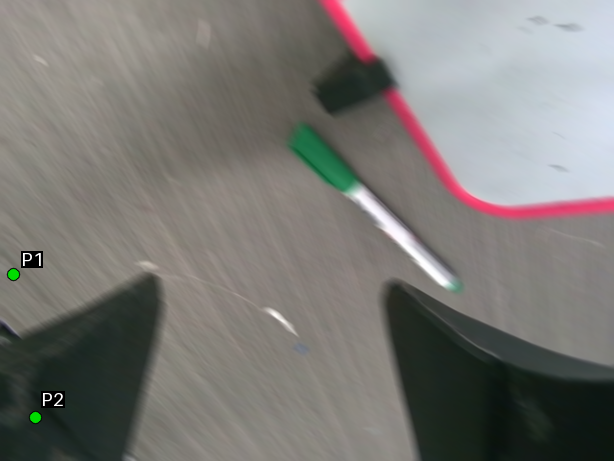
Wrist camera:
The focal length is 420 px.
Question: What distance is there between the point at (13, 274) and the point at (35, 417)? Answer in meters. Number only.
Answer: 0.187

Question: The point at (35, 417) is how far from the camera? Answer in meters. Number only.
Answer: 0.068

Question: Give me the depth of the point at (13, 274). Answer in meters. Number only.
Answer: 0.216

